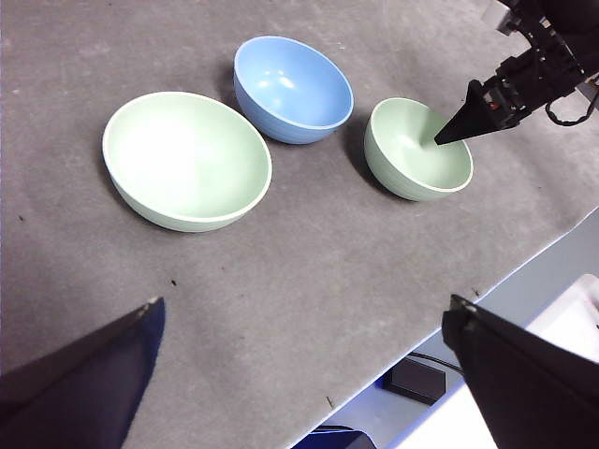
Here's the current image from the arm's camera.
Depth of the spot at <349, 187> from the viewer? Answer in a sentence.
Answer: It's 48.8 cm away.
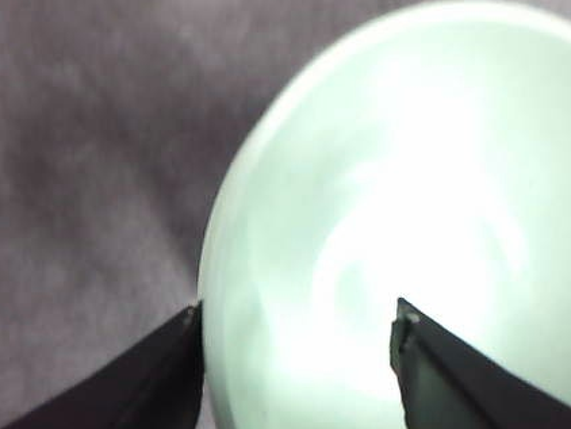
Depth of the spot at <355, 337> from the viewer? Answer in a sentence.
Answer: It's 19.8 cm away.
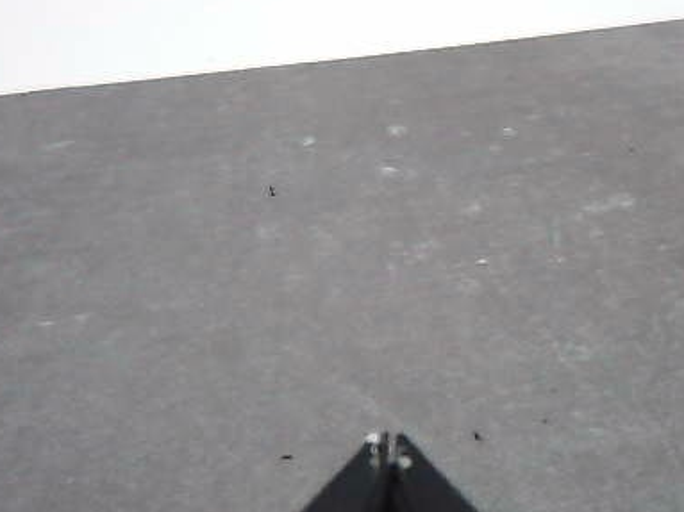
Depth of the spot at <384, 395> from the viewer? Answer in a sentence.
Answer: It's 33.4 cm away.
